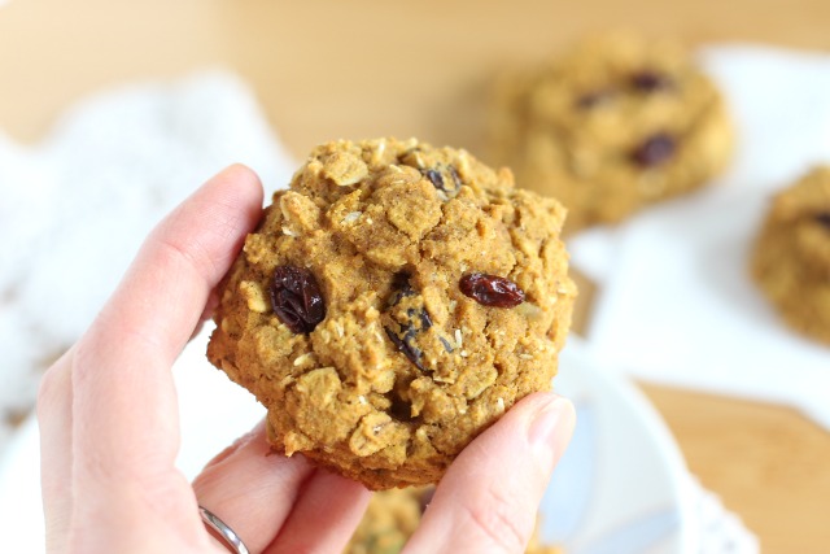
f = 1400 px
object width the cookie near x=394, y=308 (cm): 6.3
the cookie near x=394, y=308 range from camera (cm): 24.9
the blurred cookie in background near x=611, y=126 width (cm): 7.6
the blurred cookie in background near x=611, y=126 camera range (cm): 43.7
